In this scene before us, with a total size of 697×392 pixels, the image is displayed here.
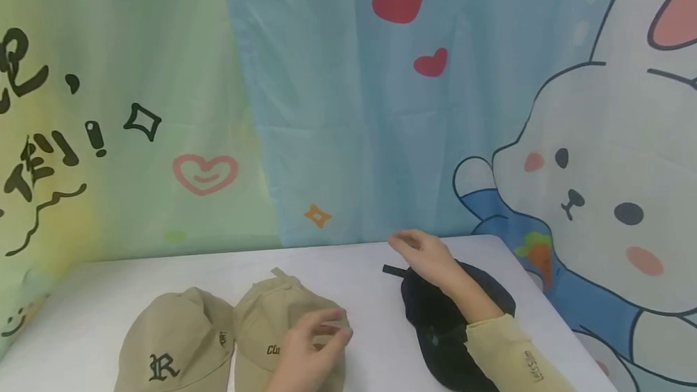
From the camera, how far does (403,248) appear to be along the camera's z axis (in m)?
0.53

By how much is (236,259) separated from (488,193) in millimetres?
584

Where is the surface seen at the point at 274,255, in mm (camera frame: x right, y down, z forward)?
(-168, 151, 766)

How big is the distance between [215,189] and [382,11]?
0.47 m

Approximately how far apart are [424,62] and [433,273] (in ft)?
1.25

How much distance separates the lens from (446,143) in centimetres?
69.4

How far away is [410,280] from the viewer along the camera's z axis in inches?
26.31

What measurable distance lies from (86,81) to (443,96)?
587 mm

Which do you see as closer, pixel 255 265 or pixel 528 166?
pixel 528 166

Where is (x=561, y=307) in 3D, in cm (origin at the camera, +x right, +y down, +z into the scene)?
(39.4, 23.1, 65.5)

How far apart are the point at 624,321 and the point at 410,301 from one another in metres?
0.34

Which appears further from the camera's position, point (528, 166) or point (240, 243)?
point (240, 243)

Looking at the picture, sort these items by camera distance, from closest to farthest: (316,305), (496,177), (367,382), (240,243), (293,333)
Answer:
(293,333), (367,382), (316,305), (496,177), (240,243)

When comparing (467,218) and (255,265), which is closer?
(255,265)

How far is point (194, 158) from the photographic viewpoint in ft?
2.09

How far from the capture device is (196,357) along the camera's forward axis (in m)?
0.51

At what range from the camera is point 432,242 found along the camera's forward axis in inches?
20.64

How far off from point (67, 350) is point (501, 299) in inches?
30.46

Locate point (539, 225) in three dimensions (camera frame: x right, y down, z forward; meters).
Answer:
(0.391, 0.069, 0.727)

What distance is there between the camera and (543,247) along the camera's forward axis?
744mm

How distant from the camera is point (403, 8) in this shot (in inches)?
20.79

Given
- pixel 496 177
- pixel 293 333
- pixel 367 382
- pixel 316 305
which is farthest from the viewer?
pixel 496 177

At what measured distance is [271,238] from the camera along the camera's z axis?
0.79 metres
